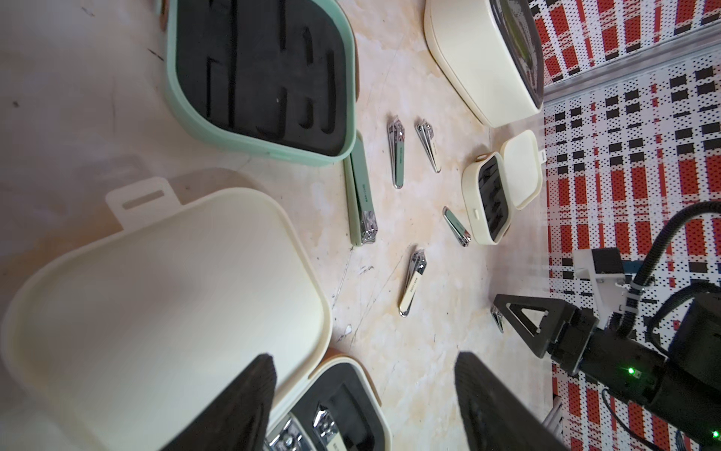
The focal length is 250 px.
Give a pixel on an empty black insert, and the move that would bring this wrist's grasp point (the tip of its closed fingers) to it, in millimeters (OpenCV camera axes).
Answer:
[269, 70], offset (-54, -133, 51)

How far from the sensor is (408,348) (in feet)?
0.780

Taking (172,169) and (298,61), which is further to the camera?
(298,61)

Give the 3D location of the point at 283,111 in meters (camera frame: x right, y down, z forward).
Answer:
(-0.047, -0.062, 0.151)

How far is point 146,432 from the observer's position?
0.361 feet

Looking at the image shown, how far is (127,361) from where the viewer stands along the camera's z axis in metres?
0.108

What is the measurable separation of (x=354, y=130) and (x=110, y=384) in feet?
0.568

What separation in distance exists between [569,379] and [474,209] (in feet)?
1.999

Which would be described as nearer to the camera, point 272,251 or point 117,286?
point 117,286

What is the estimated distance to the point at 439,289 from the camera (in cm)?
28.0

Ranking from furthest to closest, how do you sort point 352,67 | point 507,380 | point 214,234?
point 507,380
point 352,67
point 214,234

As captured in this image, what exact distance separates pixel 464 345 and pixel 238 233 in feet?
0.958

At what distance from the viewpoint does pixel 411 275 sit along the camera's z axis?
0.782 ft

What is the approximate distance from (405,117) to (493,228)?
7.99 inches

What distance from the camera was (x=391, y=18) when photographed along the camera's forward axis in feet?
0.802

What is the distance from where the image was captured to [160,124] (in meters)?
0.119

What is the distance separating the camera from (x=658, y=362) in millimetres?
253

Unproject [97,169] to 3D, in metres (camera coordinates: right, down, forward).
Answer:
(-0.110, -0.021, 0.104)
